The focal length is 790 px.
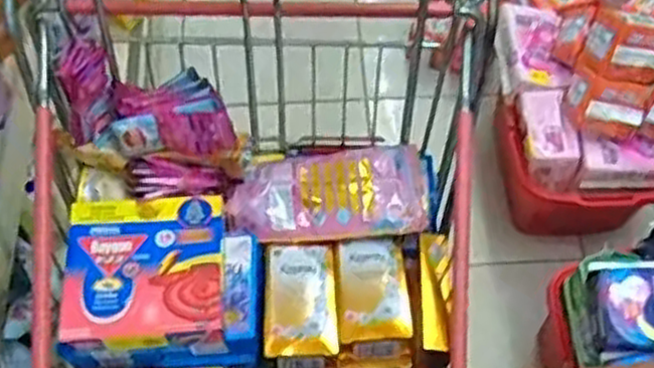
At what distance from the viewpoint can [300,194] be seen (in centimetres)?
77.4

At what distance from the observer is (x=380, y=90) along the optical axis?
2.572 feet

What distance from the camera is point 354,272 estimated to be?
73.2 centimetres

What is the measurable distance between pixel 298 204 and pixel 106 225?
0.18 meters

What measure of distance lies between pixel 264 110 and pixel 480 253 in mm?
911

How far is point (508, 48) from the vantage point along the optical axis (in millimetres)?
1486

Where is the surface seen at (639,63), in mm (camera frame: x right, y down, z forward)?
(521, -200, 1317)

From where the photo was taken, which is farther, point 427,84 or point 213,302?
point 427,84

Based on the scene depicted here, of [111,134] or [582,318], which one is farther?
[582,318]

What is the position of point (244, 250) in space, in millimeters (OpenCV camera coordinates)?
(-75, 61, 719)

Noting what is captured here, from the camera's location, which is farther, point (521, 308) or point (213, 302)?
point (521, 308)

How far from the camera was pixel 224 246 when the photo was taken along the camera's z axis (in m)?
0.71

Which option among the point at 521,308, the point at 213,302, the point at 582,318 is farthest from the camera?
the point at 521,308

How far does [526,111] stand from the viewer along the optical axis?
1453 millimetres

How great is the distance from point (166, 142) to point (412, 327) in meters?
0.28

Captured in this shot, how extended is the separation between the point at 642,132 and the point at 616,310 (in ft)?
1.34

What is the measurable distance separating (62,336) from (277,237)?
213 millimetres

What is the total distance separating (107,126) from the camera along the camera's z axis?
0.75 metres

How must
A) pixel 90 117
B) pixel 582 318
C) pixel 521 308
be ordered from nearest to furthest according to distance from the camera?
1. pixel 90 117
2. pixel 582 318
3. pixel 521 308

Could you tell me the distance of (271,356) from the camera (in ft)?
2.18

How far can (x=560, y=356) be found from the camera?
1314 mm

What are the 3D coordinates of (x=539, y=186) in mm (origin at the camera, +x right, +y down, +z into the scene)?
(394, 5, 1456)

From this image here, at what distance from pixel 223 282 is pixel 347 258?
12.1cm
